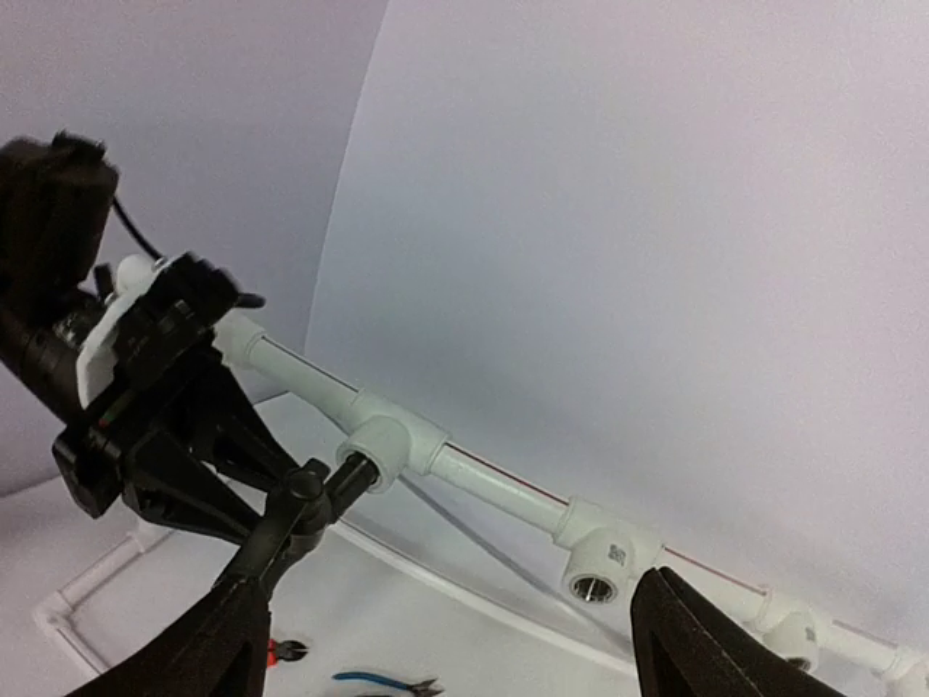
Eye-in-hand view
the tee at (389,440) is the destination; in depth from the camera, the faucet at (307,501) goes farther
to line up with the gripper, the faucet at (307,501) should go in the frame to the right.
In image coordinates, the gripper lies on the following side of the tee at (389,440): right.
